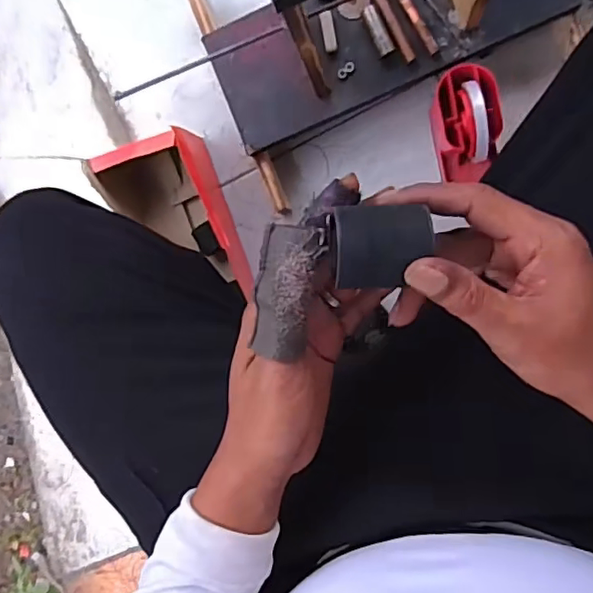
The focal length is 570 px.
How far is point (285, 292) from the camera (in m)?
0.29
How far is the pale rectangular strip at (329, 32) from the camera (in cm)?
65.3
